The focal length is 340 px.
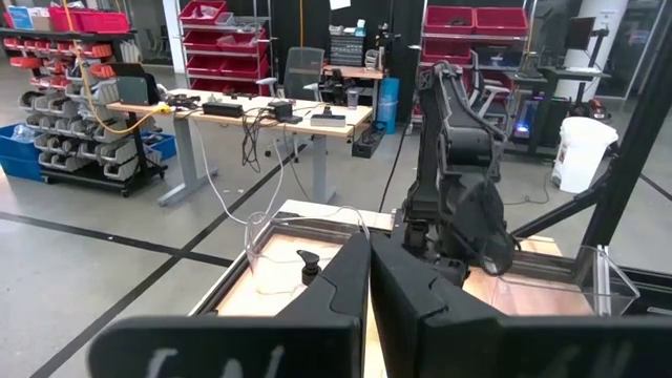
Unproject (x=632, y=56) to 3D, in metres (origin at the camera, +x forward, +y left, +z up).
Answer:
(3.621, -3.161, 1.461)

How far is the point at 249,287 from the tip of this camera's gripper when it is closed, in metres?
0.657

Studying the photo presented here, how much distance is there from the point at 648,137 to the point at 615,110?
4.124 m

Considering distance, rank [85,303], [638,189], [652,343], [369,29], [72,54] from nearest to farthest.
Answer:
1. [652,343]
2. [85,303]
3. [72,54]
4. [638,189]
5. [369,29]

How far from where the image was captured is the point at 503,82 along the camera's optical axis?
3829 mm

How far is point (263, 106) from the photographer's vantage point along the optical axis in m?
2.316

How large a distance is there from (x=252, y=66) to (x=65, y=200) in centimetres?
293.8

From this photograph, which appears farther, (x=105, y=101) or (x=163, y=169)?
(x=163, y=169)

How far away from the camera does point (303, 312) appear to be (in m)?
0.060

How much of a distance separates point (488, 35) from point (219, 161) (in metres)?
3.379

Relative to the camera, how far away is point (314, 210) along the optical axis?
100.0 cm

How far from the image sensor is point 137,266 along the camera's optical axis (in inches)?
80.01

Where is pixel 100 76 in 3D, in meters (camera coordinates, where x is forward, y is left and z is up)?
(2.408, 1.707, 0.829)

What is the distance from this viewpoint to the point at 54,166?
283.1 centimetres

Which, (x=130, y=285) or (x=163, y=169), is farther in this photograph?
(x=163, y=169)

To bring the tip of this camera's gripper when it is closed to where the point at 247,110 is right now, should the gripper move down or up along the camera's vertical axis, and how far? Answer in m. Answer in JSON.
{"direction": "up", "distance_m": 0.555}

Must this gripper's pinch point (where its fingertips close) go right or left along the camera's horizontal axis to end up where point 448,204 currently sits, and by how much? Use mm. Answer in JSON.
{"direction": "right", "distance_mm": 144}

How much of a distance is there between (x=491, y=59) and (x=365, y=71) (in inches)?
58.78

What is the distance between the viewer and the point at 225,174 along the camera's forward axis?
10.675 feet

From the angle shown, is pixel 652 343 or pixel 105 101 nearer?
pixel 652 343

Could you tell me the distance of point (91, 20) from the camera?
7.510 ft

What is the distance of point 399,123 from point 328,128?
2.843 m

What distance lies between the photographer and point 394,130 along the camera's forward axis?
459.1 cm

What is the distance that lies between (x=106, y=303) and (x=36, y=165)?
77.54 inches

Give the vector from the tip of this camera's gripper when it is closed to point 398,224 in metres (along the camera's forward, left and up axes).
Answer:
(0.798, -0.149, -0.067)

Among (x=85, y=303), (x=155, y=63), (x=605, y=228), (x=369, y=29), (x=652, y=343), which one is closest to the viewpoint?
(x=652, y=343)

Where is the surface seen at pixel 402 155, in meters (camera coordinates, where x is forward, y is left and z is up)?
(3.851, -0.723, 0.407)
